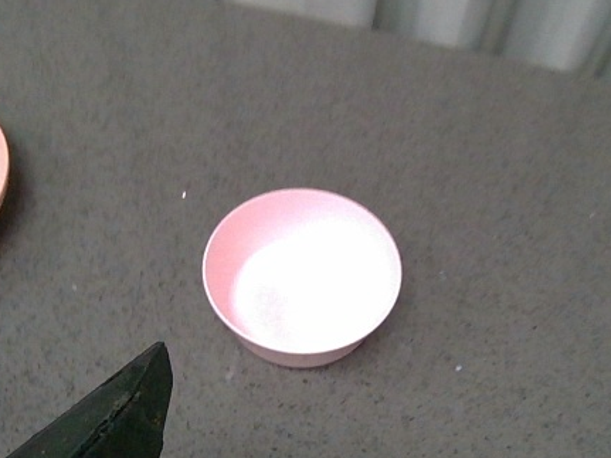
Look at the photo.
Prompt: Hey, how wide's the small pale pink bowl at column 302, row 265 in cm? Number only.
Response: 11.4

